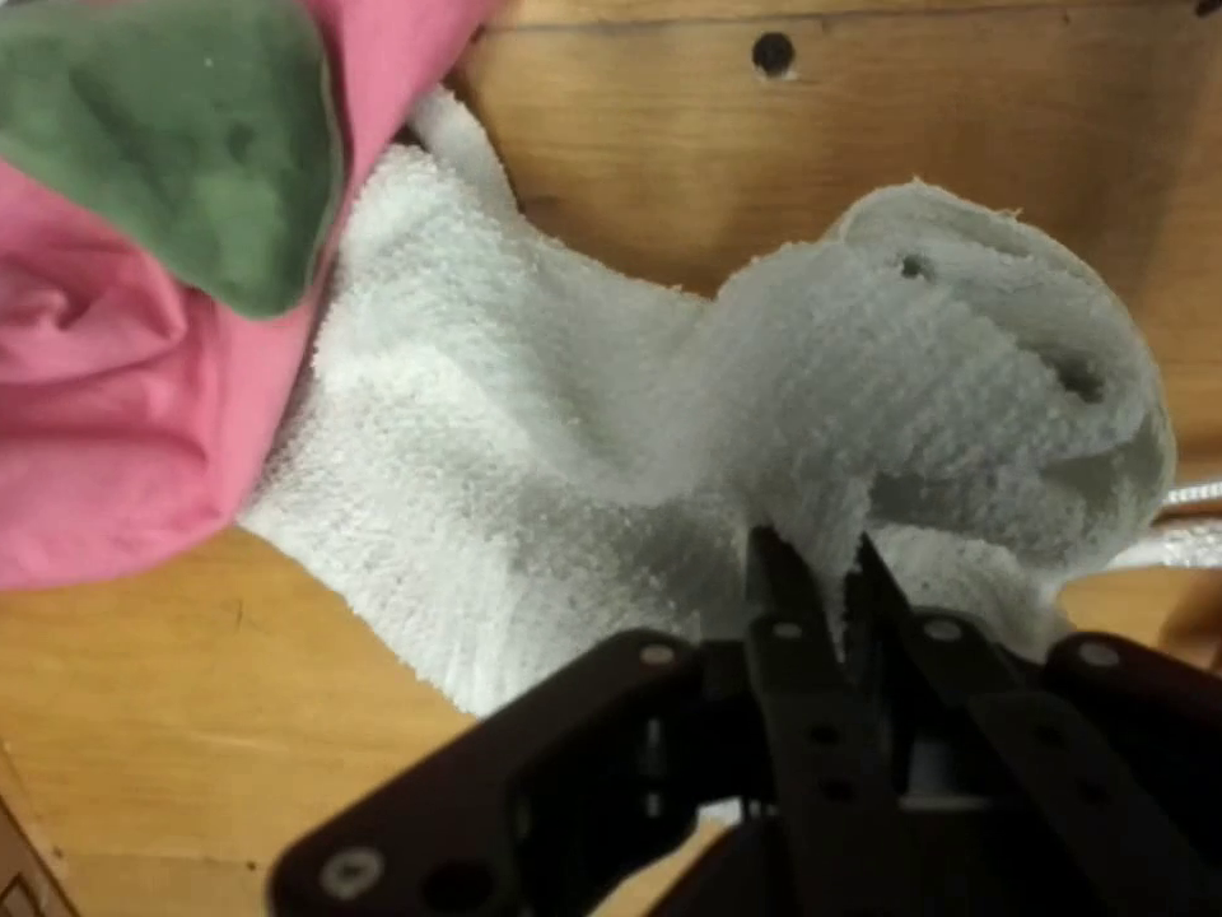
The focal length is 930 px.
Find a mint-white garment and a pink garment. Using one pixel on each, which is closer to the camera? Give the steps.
Mint-white garment: pixel (579, 533), depth ≈ 17.4 cm
Pink garment: pixel (59, 396), depth ≈ 24.7 cm
Comparison: 17.4 < 24.7
Closer to the camera: mint-white garment
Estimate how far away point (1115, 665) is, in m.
0.117
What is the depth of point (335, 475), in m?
0.212
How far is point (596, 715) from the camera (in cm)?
10.7
